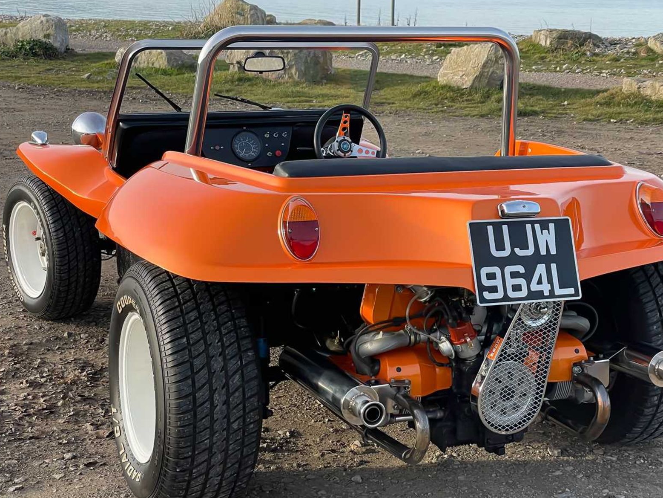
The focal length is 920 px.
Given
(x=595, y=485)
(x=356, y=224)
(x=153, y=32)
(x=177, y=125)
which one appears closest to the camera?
(x=356, y=224)

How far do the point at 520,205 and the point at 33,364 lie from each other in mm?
2745

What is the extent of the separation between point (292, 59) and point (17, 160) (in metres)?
7.04

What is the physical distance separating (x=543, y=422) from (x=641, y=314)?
31.1 inches

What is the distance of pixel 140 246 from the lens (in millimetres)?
3001

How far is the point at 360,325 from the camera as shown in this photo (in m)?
3.31

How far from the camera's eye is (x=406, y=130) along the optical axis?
11.5 metres

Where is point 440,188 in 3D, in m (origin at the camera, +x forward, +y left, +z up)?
(3.03, -0.36, 0.20)

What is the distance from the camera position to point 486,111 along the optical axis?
44.2 feet

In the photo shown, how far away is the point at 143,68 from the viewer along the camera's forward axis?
55.9 feet

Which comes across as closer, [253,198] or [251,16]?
[253,198]

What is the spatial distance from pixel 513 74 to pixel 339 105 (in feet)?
3.01

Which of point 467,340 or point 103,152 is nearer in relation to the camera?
point 467,340

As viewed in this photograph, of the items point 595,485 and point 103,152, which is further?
point 103,152

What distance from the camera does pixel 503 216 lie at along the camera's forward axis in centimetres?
290

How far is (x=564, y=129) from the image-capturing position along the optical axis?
12017mm

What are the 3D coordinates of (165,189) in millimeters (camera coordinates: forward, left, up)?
(3194, 577, 204)

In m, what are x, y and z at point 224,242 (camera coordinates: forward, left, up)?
(2.81, 0.33, 0.02)

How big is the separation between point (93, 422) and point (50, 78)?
13.6 m

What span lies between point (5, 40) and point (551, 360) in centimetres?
1942

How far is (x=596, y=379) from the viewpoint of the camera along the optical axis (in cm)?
324

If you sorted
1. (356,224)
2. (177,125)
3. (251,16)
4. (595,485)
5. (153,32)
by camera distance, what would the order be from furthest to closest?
1. (153,32)
2. (251,16)
3. (177,125)
4. (595,485)
5. (356,224)

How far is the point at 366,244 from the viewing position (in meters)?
2.84
